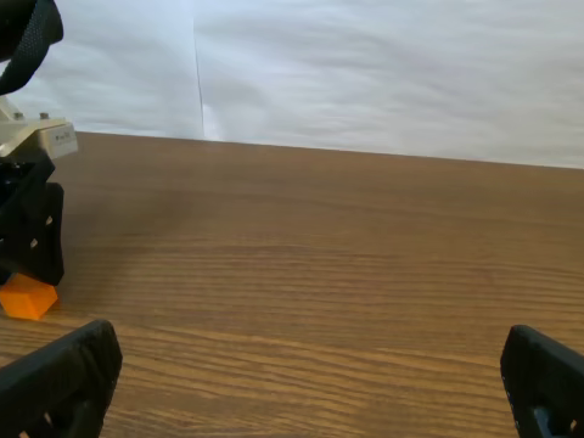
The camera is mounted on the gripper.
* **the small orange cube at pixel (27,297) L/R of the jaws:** Left
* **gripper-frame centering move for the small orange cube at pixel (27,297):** Left: 22.4 centimetres and down: 12.5 centimetres
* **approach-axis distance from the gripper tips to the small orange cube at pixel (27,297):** 16.8 centimetres
